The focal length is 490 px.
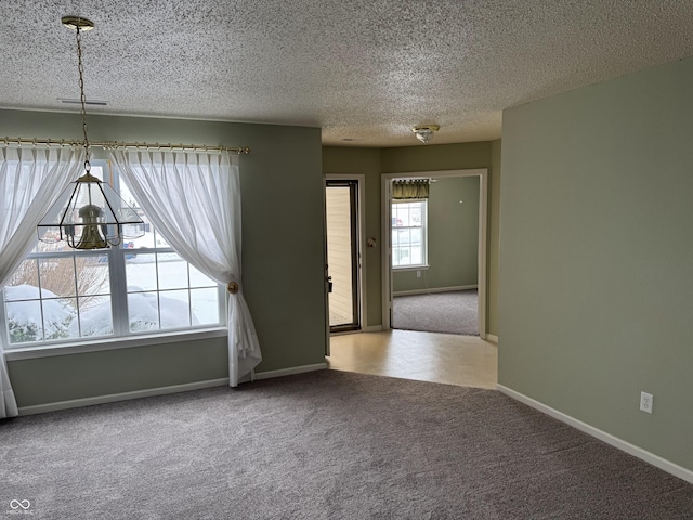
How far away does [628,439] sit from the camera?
123 inches

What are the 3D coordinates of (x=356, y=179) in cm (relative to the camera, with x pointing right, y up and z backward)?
(13, 102, -617)

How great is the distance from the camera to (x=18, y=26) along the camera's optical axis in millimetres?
2098

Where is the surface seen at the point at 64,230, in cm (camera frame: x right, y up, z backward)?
(-127, 13, -219)

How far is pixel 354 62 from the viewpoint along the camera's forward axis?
2666 millimetres

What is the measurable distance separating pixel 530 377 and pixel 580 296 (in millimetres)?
865

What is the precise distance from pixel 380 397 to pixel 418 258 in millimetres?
5211

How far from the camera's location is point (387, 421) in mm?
3652

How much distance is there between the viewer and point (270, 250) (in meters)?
4.62

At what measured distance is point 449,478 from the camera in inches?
113

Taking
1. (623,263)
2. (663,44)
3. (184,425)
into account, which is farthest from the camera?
(184,425)

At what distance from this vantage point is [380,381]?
14.9 feet

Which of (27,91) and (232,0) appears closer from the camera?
(232,0)

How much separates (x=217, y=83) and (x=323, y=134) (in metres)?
2.13

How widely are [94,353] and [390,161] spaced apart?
3.99 metres

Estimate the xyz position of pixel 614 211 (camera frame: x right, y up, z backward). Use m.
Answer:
(1.72, 0.31, -3.12)

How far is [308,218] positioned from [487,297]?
8.28 feet

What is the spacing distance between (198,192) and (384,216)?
107 inches

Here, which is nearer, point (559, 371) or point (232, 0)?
point (232, 0)

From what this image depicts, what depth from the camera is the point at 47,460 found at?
10.4 feet

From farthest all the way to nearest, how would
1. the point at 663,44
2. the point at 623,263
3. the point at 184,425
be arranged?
the point at 184,425
the point at 623,263
the point at 663,44

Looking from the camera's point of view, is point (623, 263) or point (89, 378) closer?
point (623, 263)

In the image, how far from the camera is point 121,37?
2.25m
